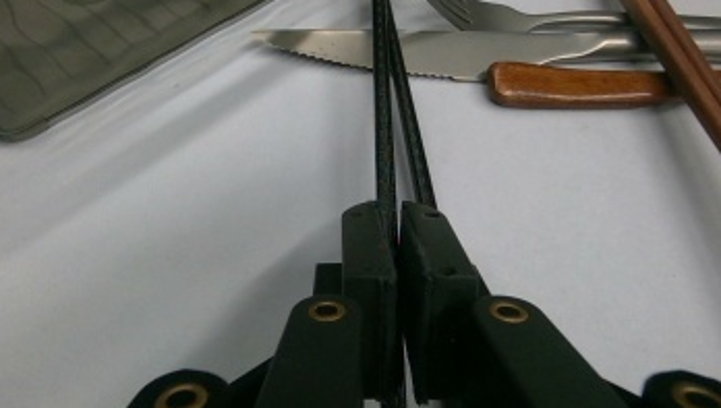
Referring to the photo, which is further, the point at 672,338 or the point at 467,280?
the point at 672,338

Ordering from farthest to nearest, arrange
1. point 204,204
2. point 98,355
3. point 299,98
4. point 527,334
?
point 299,98 > point 204,204 > point 98,355 > point 527,334

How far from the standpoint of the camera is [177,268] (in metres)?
0.12

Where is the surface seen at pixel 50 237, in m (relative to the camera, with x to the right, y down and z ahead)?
(-0.083, 0.009, 0.117)

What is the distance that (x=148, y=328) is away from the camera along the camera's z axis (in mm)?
109

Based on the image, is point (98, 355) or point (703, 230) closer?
point (98, 355)

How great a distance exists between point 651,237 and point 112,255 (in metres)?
0.16

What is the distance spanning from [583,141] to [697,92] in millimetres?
38

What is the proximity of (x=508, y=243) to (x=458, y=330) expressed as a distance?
0.06 metres

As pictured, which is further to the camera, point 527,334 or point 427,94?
point 427,94

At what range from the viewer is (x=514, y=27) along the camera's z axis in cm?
17.6

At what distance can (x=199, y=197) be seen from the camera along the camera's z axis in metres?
0.13

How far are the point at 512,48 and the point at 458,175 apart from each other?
0.06m

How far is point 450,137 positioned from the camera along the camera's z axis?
0.15 m

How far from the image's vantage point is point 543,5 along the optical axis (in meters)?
0.19

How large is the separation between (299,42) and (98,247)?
0.09m

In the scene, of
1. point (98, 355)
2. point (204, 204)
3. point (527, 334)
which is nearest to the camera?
point (527, 334)

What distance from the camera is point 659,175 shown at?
0.496ft

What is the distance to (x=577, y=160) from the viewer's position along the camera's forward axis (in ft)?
0.49

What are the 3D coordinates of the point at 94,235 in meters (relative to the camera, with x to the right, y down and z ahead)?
(-0.072, 0.008, 0.119)

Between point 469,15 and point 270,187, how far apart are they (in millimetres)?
105

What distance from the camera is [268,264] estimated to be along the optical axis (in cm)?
12.1

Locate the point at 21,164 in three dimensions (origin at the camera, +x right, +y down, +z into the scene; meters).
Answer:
(-0.098, -0.011, 0.126)
